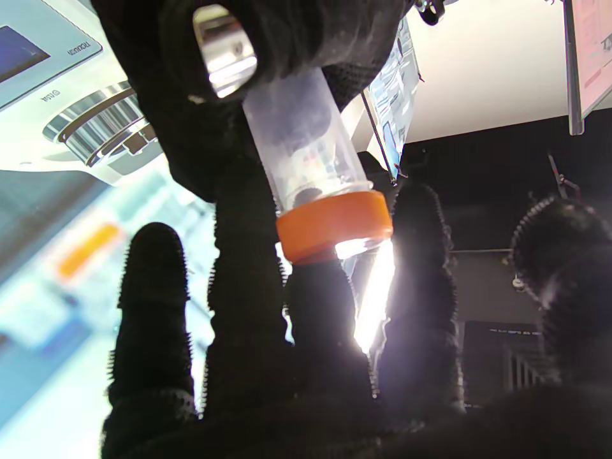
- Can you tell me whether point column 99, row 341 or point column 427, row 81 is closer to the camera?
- Point column 99, row 341.
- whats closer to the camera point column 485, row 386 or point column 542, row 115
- Point column 485, row 386.
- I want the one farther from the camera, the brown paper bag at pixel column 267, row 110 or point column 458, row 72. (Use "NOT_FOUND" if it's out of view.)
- NOT_FOUND
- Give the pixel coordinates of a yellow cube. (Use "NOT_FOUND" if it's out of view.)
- NOT_FOUND
